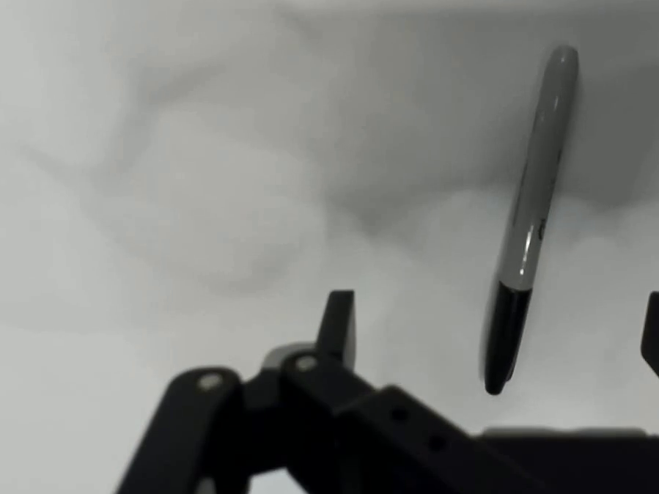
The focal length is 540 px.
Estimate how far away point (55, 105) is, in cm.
19.5
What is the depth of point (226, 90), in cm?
19.2
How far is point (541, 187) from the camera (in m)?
0.200
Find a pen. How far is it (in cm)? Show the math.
Location: (539, 183)
Edge pixels: (488, 393), (568, 46)
Size in the image = √((568 − 488)² + (393 − 46)²) = 356 px
Physical size ≈ 14.2 cm
Distance = focal length × physical size / size in the image = 540 × 14.2 / 356 = 21.5 cm
